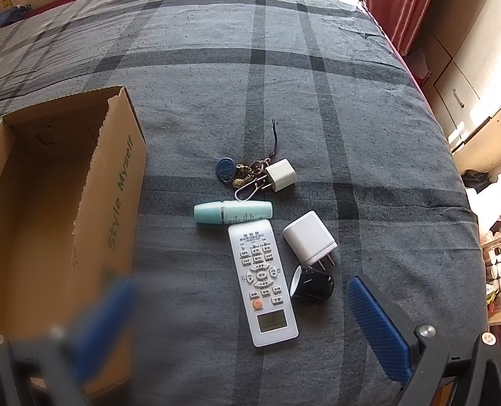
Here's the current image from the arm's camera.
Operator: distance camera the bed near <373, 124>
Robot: It's about 14.7 in away.
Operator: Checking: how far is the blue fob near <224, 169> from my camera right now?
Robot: 12.5 in, roughly.
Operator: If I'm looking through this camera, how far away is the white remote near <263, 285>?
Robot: I'd estimate 9.9 in.
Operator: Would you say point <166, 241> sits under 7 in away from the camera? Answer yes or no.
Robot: no
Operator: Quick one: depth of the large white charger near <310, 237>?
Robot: I'd say 10.6 in.
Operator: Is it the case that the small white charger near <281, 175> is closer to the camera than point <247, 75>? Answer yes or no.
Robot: yes
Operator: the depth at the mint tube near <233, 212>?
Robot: The mint tube near <233, 212> sits about 11.0 in away.
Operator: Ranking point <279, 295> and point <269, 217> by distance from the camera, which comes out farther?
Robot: Point <269, 217> is the farther one.
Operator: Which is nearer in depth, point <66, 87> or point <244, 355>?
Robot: Pretty sure it's point <244, 355>.
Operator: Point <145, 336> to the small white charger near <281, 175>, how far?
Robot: Just about 9.5 in.
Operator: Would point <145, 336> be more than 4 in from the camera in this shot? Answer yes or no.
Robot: yes
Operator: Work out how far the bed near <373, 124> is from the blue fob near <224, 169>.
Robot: Straight line: 10.2 in.
